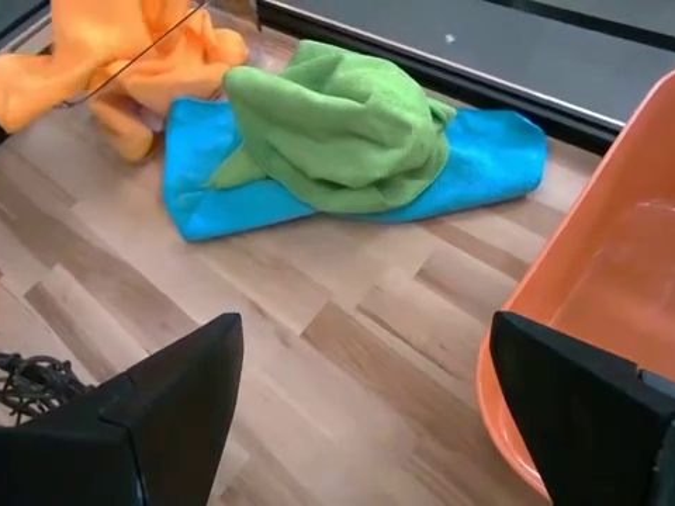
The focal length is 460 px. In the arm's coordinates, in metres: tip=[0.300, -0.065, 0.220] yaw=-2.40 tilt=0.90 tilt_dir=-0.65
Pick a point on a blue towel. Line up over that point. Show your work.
Blue towel: pixel (492, 173)
Where the gripper would land: (423, 452)
Error right in the image ≈ 0.079 m
Error up in the image ≈ 0.215 m
Image right, in the arm's axes = (cos(yaw), sin(yaw)) = (cos(-2.40), sin(-2.40)) = (-0.737, -0.675)
Image up, in the arm's axes = (-sin(yaw), cos(yaw)) = (0.675, -0.737)
Move = error right × image right + error up × image up = 0.079 × (-0.737, -0.675) + 0.215 × (0.675, -0.737) = (0.087, -0.212) m
New position = tip + move = (0.300, -0.065) + (0.087, -0.212) = (0.387, -0.277) m
Distance to move = √(0.087² + (-0.212)²) = 0.229 m
Lined up before moving (within 0.02 m)? 0.229 ≥ 0.02, so no
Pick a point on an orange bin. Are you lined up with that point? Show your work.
Orange bin: pixel (648, 280)
Where the gripper would land: (423, 452)
Error right in the image ≈ 0.171 m
Error up in the image ≈ 0.110 m
Image right, in the arm's axes = (cos(yaw), sin(yaw)) = (cos(-2.40), sin(-2.40)) = (-0.737, -0.675)
Image up, in the arm's axes = (-sin(yaw), cos(yaw)) = (0.675, -0.737)
Move = error right × image right + error up × image up = 0.171 × (-0.737, -0.675) + 0.110 × (0.675, -0.737) = (-0.052, -0.196) m
New position = tip + move = (0.300, -0.065) + (-0.052, -0.196) = (0.248, -0.261) m
Distance to move = √((-0.052)² + (-0.196)²) = 0.203 m
Lined up (within 0.02 m)? 0.203 ≥ 0.02, so no
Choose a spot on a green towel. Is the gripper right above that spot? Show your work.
Green towel: pixel (342, 124)
Where the gripper would land: (423, 452)
Error right in the image ≈ -0.036 m
Error up in the image ≈ 0.226 m
Image right, in the arm's axes = (cos(yaw), sin(yaw)) = (cos(-2.40), sin(-2.40)) = (-0.737, -0.675)
Image up, in the arm's axes = (-sin(yaw), cos(yaw)) = (0.675, -0.737)
Move = error right × image right + error up × image up = -0.036 × (-0.737, -0.675) + 0.226 × (0.675, -0.737) = (0.179, -0.142) m
New position = tip + move = (0.300, -0.065) + (0.179, -0.142) = (0.479, -0.207) m
Distance to move = √(0.179² + (-0.142)²) = 0.228 m
Lined up (within 0.02 m)? 0.228 ≥ 0.02, so no
